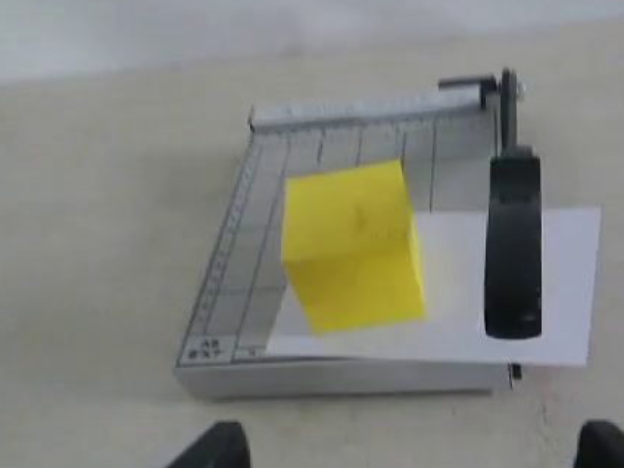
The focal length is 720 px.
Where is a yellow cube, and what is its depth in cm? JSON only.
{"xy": [351, 253], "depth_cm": 33.3}
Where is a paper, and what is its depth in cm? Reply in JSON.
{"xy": [449, 337], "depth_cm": 36.4}
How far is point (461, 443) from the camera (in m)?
0.366
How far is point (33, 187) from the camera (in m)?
0.577
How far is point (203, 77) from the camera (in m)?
0.646
